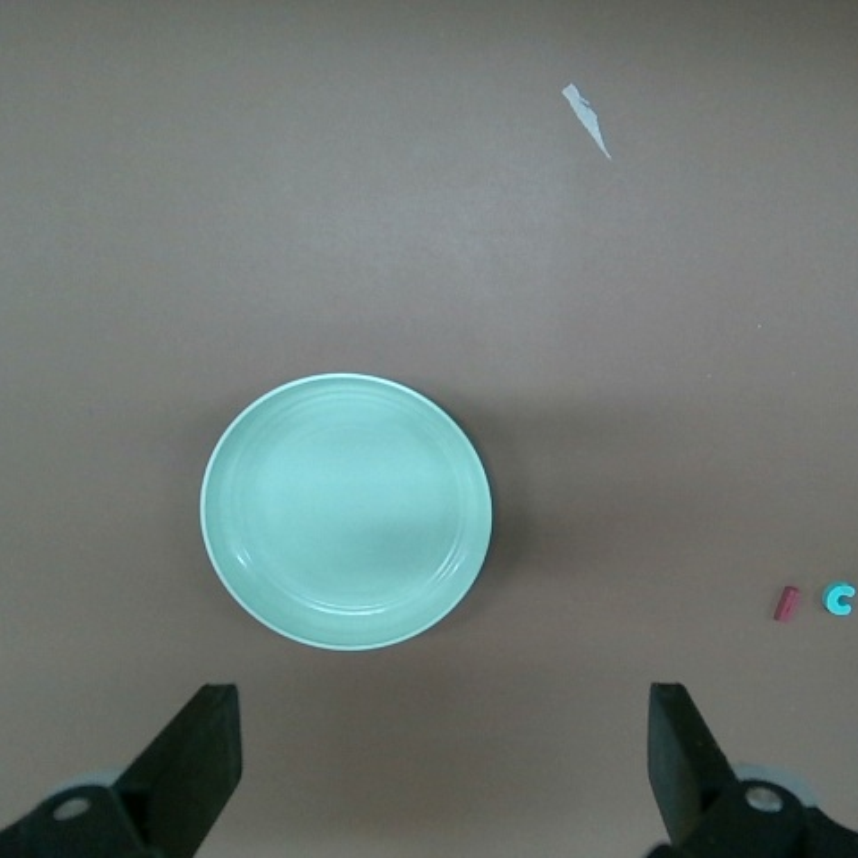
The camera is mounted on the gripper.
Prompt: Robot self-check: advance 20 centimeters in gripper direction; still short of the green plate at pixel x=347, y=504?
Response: yes

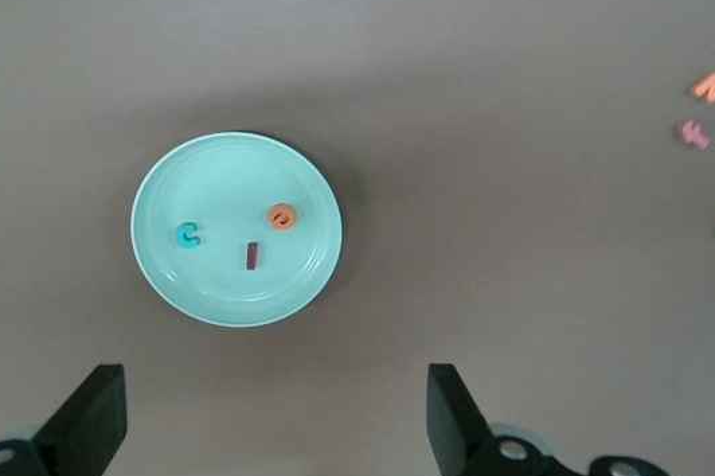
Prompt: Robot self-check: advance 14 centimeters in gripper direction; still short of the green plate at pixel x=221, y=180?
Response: yes

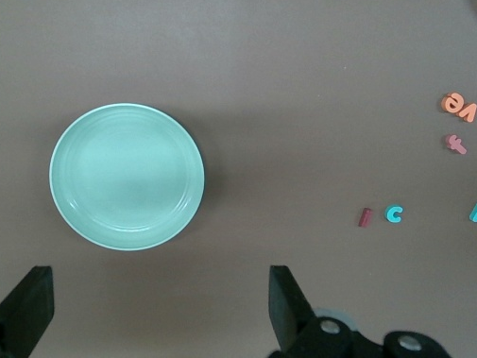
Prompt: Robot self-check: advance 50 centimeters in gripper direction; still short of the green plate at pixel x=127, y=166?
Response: no

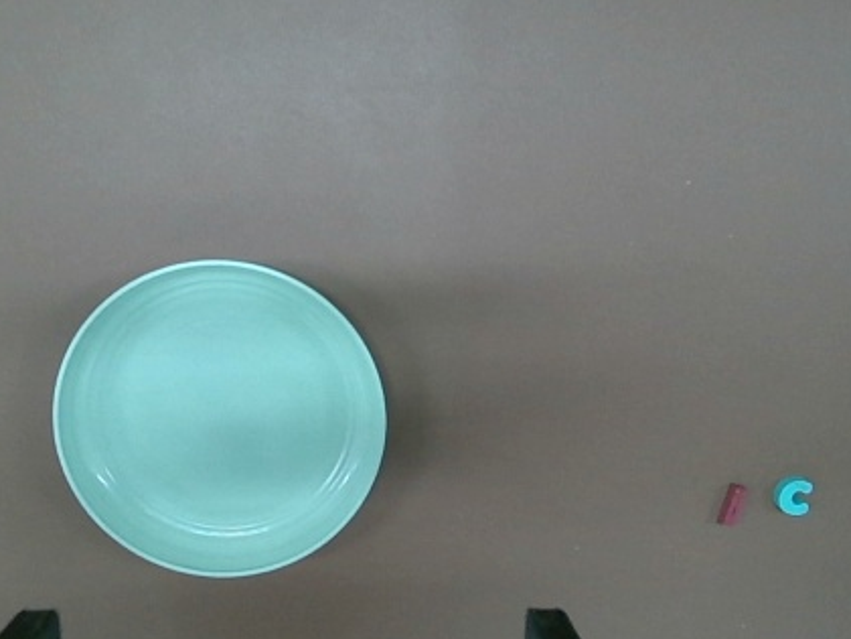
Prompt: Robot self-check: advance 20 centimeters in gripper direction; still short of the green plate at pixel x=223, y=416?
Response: yes

